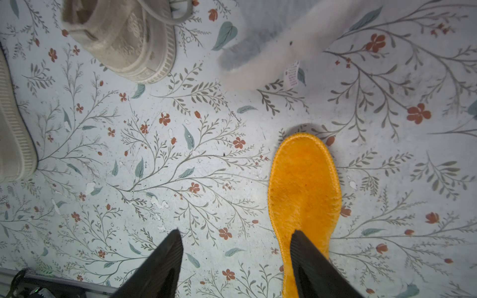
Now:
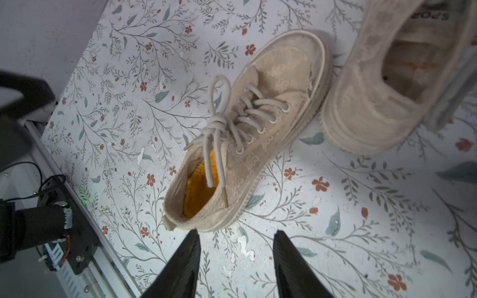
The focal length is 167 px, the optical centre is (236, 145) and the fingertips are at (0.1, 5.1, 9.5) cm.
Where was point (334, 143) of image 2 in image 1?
[151, 81]
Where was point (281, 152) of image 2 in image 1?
[129, 118]
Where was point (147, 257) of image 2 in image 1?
[116, 267]
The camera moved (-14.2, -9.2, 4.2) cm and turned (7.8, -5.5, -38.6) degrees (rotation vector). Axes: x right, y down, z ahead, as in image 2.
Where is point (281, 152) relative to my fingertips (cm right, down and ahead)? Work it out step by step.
Same point in image 1: (129, 118)
Lens distortion: small
Corrected for the turn = (129, 118) rotated by (-7.8, 5.5, 38.6) degrees = (182, 89)
Shift in x = 182 - 281 = -99 px
Pixels from centre = 182 - 236 = -54 px
Depth = (focal length · move right - pixels from centre · move ahead) / shift = (167 · (-14.2) - (-54) · 4.2) / (-99) = (-2371.4 - (-226.8)) / (-99) = -2144.6 / (-99) = 21.7 cm
Right of the camera = (x - centre x) · depth / focal length = (281 - 236) · 21.7 / 167 = 5.8 cm
Down from the camera = (y - centre y) · depth / focal length = (152 - 145) · 21.7 / 167 = 0.9 cm
Offset = (right, down, depth) - fingertips = (5.8, 0.9, 21.7) - (0.1, 5.1, 9.5) = (5.7, -4.2, 12.2) cm
Would closing now pinch that exact spot? no
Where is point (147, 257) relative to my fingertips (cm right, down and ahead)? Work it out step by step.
Same point in image 1: (116, 267)
Lens distortion: small, but non-square pixels can throw off triangulation
Estimated depth ≈ 26.3 cm
Right of the camera ≈ -14.1 cm
Down from the camera ≈ 16.5 cm
Offset = (right, down, depth) - fingertips = (-14.1, 16.5, 26.3) - (0.1, 5.1, 9.5) = (-14.2, 11.4, 16.8) cm
Would closing now pinch that exact spot? no
